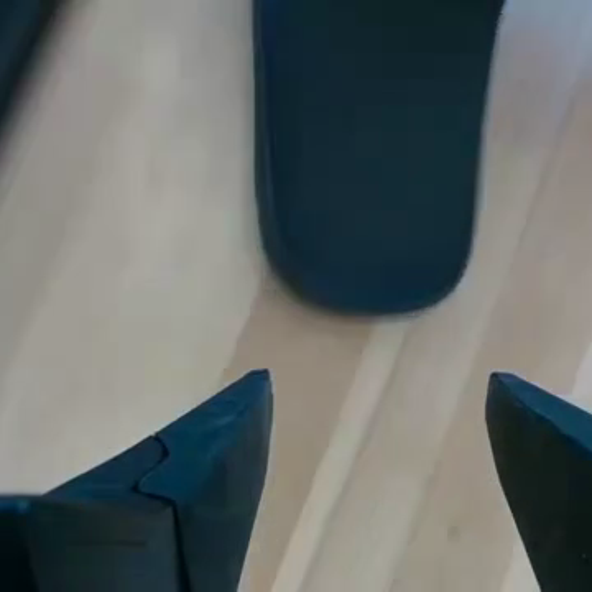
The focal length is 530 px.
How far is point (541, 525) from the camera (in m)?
0.08
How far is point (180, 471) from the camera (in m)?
0.07
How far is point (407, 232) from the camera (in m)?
0.21
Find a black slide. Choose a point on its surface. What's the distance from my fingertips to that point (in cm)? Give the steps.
Where the fingertips would meet: pixel (383, 394), depth ~ 11.0 cm
Black slide: pixel (370, 64), depth ~ 21.2 cm
Forward = object depth - fingertip depth = 21.2 - 11.0 = 10.2 cm
Right of the fingertips ~ 0.5 cm
Down from the fingertips ~ -11.4 cm
Straight-line distance = sqrt(forward**2 + right**2 + down**2) = sqrt(10.2**2 + 0.5**2 + (-11.4)**2) = 15.3 cm
